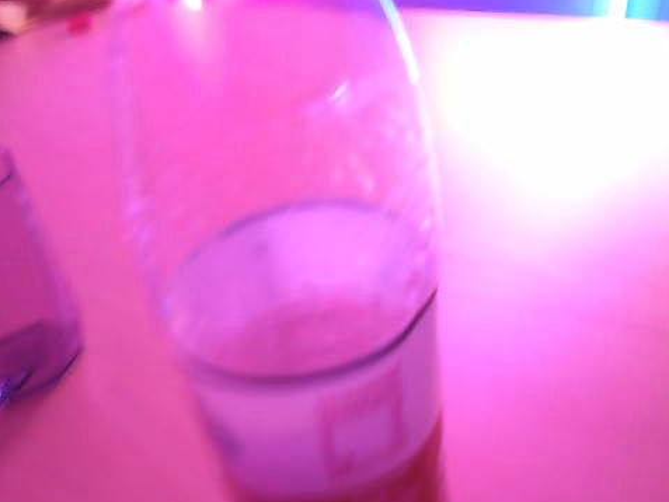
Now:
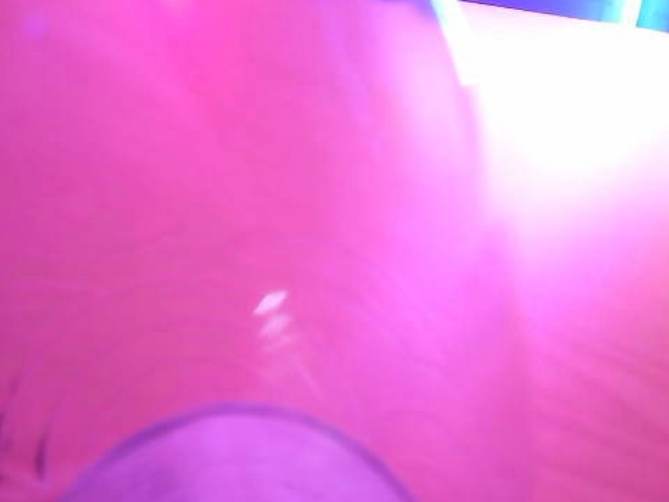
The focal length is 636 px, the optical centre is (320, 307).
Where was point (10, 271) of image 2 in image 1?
[81, 224]
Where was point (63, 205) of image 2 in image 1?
[116, 180]
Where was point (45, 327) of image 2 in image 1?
[110, 254]
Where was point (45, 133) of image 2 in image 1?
[98, 135]
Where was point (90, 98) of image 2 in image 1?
[131, 109]
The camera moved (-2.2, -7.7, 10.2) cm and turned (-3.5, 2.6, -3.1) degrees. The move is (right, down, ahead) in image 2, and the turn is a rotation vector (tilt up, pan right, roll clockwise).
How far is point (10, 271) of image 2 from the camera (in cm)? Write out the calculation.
In image 1: (81, 224)
Lens distortion: small
Corrected for the turn = (81, 224) rotated by (3.5, -2.6, 3.1) degrees = (51, 168)
Shift in y = 168 - 271 = -103 px
Pixels from centre = 168 - 307 = -139 px
Depth = (focal length * move down - pixels from centre * move ahead) / shift = (636 * (-7.7) - (-139) * 10.2) / (-103) = (-4897.2 - (-1417.8)) / (-103) = -3479.4 / (-103) = 33.8 cm
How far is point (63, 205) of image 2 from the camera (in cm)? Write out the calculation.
In image 1: (116, 180)
Lens distortion: small
Corrected for the turn = (116, 180) rotated by (3.5, -2.6, 3.1) degrees = (89, 125)
Shift in y = 125 - 205 = -80 px
Pixels from centre = 125 - 307 = -182 px
Depth = (focal length * move down - pixels from centre * move ahead) / shift = (636 * (-7.7) - (-182) * 10.2) / (-80) = (-4897.2 - (-1856.4)) / (-80) = -3040.8 / (-80) = 38.0 cm
